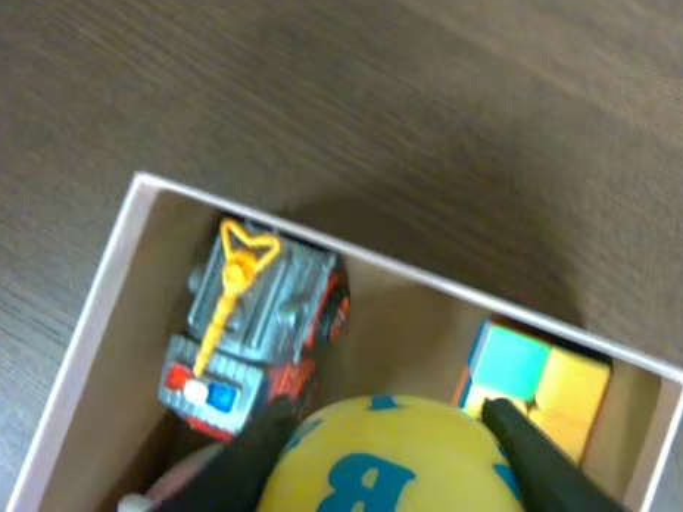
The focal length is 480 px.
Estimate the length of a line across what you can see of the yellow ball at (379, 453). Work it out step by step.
True span ≈ 3.3 cm
Endpoints: (281, 453), (501, 453)
Span in the image = 501 - 281 = 220 px
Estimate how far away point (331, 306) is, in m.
0.22
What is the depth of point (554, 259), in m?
0.24
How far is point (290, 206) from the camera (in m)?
0.26
